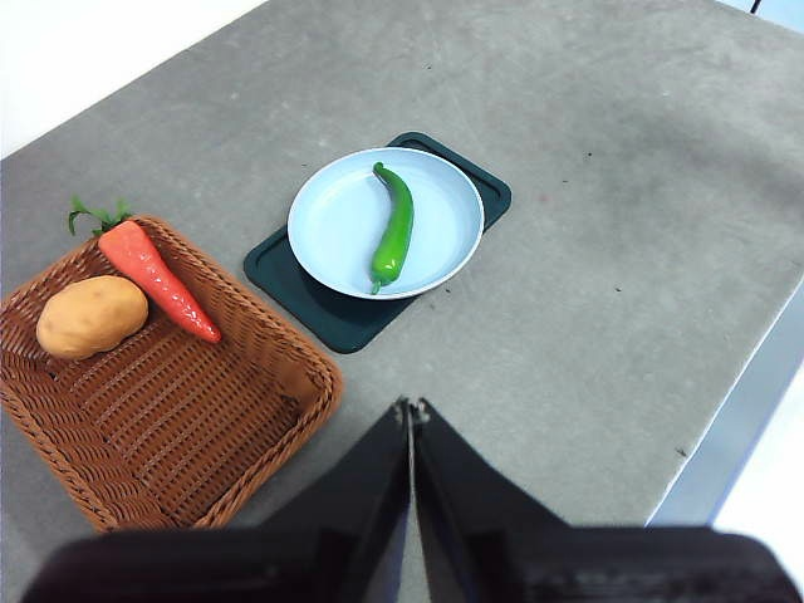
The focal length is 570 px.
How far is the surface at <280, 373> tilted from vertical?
26°
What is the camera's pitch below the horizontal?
58°
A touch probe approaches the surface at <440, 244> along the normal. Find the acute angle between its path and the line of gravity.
4°
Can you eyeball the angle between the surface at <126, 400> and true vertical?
90°
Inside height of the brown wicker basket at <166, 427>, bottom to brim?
5.2 centimeters
